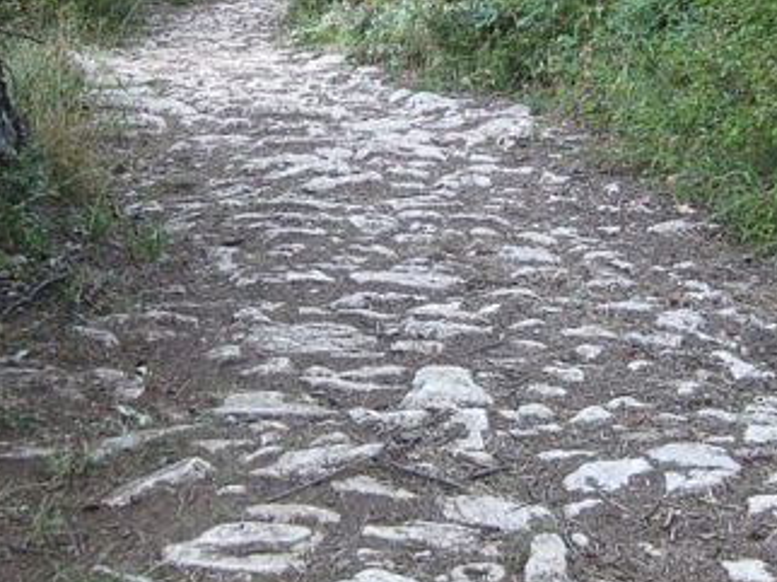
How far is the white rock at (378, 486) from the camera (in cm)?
358.4
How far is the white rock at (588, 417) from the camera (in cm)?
415.2
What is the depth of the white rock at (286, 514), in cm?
343.0
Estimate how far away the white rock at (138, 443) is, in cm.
385.0
